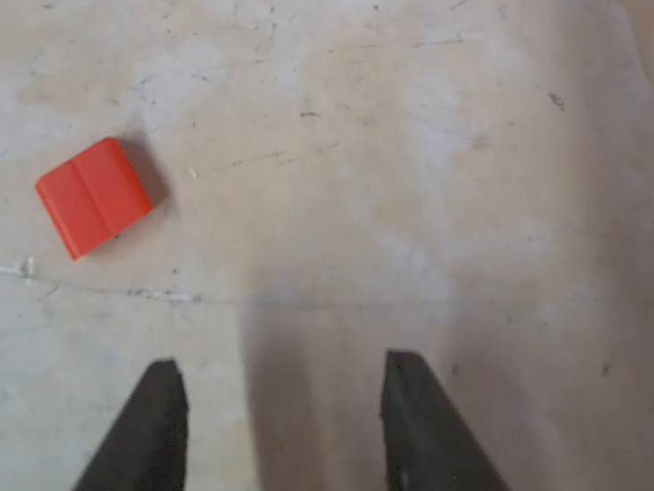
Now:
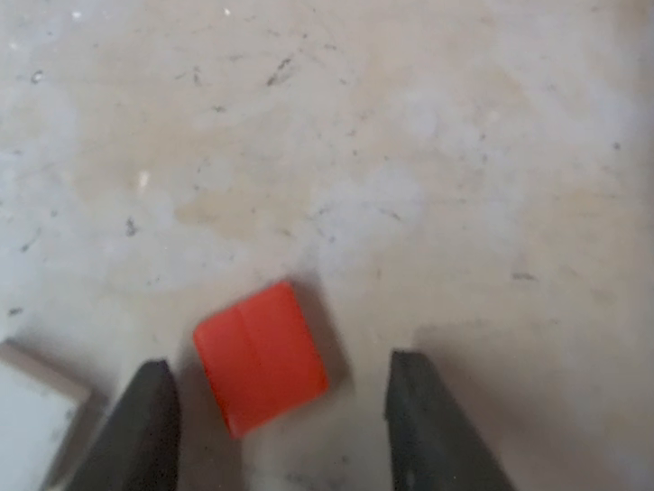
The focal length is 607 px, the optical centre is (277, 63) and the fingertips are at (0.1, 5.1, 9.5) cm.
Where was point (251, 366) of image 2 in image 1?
[88, 207]
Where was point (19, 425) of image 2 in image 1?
out of view
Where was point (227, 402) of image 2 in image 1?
[69, 235]
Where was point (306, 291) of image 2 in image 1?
[133, 146]
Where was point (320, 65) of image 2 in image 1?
out of view
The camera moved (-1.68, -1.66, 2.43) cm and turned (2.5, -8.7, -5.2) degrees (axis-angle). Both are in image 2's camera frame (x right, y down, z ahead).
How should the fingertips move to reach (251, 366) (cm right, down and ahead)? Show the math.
Match in image 1: (88, 207)
Lens distortion: small
Without the rotation = (88, 207) rotated by (-2.5, 8.7, 5.2) degrees = (171, 216)
Shift in y = 216 − 366 = -150 px
Pixels from centre = 216 − 63 = 153 px
Depth = (focal length × move down − pixels from centre × move ahead) / shift = (607 × (-1.66) − 153 × 2.43) / (-150) = (-1007.62 − 371.79) / (-150) = -1379.41 / (-150) = 9.2 cm
Right of the camera ≈ -0.4 cm
Down from the camera ≈ 4.3 cm
Offset = (right, down, depth) − fingertips = (-0.4, 4.3, 9.2) − (0.1, 5.1, 9.5) = (-0.5, -0.8, -0.3) cm
Between the fingers? yes
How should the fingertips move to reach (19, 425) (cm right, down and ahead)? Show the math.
Match in image 1: out of view, so can't triangulate
Estimated depth ≈ 9.3 cm
Right of the camera ≈ -4.0 cm
Down from the camera ≈ 5.2 cm
Offset = (right, down, depth) − fingertips = (-4.0, 5.2, 9.3) − (0.1, 5.1, 9.5) = (-4.1, 0.1, -0.2) cm
Between the fingers? maybe
